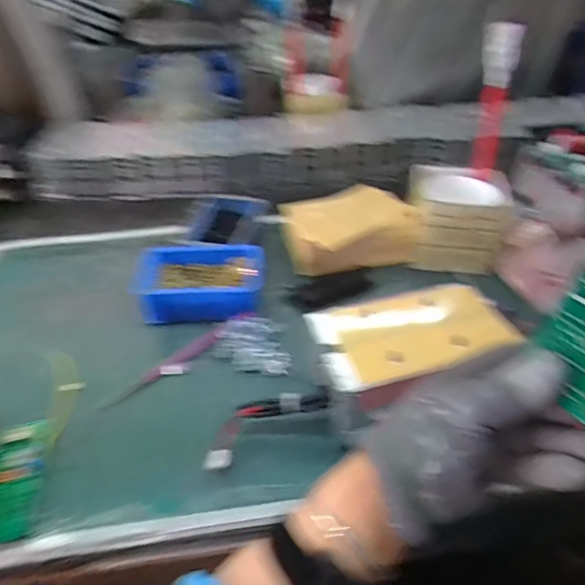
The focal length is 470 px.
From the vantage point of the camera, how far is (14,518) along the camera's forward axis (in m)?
0.403

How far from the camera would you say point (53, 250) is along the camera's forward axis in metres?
0.730

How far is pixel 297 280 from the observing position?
2.186ft

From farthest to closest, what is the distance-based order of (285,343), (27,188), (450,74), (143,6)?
(143,6) > (450,74) > (27,188) > (285,343)

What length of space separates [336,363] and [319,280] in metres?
0.265

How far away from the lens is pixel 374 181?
0.833m

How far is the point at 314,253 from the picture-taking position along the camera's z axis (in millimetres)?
648

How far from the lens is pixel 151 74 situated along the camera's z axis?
3.217 ft

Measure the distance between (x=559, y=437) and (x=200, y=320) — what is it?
0.420 metres

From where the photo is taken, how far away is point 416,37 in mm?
994

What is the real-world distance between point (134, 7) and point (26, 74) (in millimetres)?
808

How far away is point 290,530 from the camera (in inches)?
10.24

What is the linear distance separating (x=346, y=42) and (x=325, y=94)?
0.620 feet

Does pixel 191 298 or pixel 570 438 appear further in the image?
pixel 191 298

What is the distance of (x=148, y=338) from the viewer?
0.568 m

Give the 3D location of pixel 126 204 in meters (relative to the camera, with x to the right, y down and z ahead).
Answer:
(-0.297, -0.157, 0.830)

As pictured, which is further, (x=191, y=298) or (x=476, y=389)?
(x=191, y=298)

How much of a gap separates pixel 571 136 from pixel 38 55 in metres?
0.961

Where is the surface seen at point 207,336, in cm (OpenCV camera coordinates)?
(-10.4, 5.3, 56.5)

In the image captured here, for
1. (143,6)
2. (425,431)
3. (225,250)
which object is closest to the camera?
(425,431)

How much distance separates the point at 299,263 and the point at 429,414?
1.409 ft

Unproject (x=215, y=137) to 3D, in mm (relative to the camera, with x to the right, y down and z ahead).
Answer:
(-141, -285, 855)

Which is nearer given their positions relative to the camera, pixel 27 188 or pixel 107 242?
pixel 107 242
